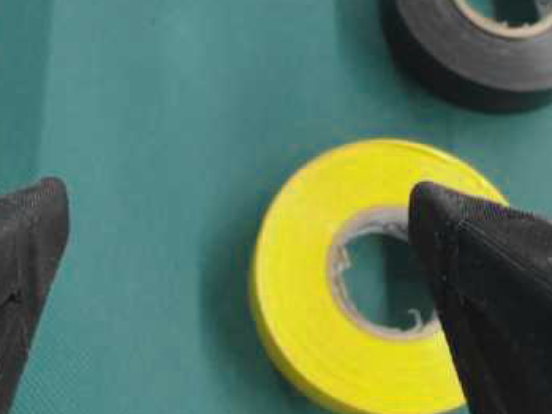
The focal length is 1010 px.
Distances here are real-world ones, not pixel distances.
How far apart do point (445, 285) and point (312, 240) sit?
0.12m

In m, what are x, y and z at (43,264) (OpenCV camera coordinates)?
(-0.035, 0.009, 0.152)

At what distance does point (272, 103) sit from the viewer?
29.5 centimetres

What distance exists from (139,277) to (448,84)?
105 millimetres

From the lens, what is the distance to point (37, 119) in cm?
28.3

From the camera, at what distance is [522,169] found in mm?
300

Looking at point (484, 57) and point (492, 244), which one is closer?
point (492, 244)

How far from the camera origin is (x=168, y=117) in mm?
289

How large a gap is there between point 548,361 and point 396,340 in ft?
0.49

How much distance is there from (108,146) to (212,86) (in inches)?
1.41

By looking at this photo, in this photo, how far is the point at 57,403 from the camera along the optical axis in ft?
0.85

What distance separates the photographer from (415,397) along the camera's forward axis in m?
0.26

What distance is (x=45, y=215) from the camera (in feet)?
0.50

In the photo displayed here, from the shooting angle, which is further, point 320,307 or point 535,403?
point 320,307

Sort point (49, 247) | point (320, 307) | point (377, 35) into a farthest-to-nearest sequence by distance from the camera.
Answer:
point (377, 35)
point (320, 307)
point (49, 247)

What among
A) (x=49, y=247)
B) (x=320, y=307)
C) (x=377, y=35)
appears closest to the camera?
(x=49, y=247)

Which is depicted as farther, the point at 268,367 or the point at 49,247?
the point at 268,367

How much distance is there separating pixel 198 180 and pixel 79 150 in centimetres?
3.5

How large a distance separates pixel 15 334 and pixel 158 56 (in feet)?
0.54

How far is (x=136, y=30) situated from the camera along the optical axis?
0.972 ft

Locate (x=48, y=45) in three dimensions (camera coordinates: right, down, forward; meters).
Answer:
(-0.067, -0.048, 0.291)

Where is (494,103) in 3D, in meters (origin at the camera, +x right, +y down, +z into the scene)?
(0.064, -0.030, 0.297)

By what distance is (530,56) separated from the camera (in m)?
0.29
